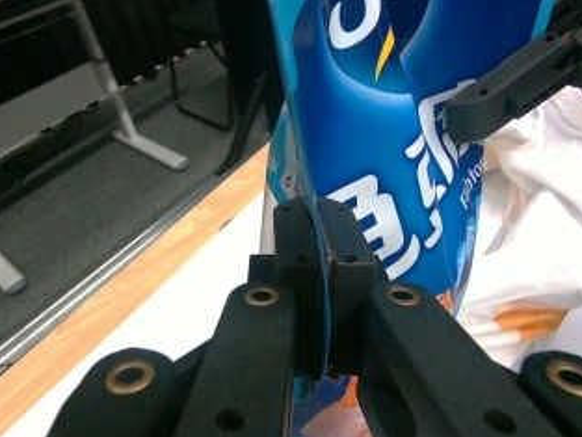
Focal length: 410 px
How much distance lies between point (21,47) and the snack bag at (383,136), point to point, in m? 1.90
What's the camera's distance to the snack bag at (383,136), in m? 0.11
Estimate the real-world distance between point (132,424) and point (4,45). Give it in m. 1.92
Depth ordering question: point (545,261) in front of point (21,47) relative to the camera? yes
Give an estimate of the distance between point (268,41) and point (177,49). Give it in m. 1.17
What is the direct line distance between point (545,261) and point (25,103), in m? 1.66
Which would the camera see as farther away: point (268,41) or point (132,424)? point (268,41)
